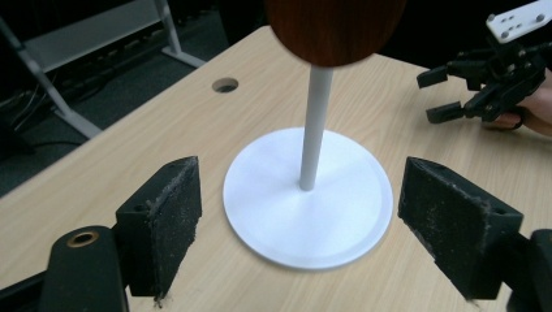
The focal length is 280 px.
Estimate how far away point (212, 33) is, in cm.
206.5
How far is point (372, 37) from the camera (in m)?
0.15
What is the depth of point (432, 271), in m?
0.29
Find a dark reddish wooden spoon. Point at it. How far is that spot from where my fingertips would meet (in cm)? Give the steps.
Where the fingertips would meet: at (300, 174), depth ≈ 11.4 cm
Dark reddish wooden spoon: at (332, 31), depth ≈ 15.0 cm
Ahead = object depth - fingertip depth = 15.0 - 11.4 = 3.6 cm
Right of the fingertips ≈ 2.0 cm
Down from the fingertips ≈ -7.4 cm
Total distance = √(ahead² + right² + down²) = √(3.6² + 2.0² + (-7.4)²) = 8.5 cm
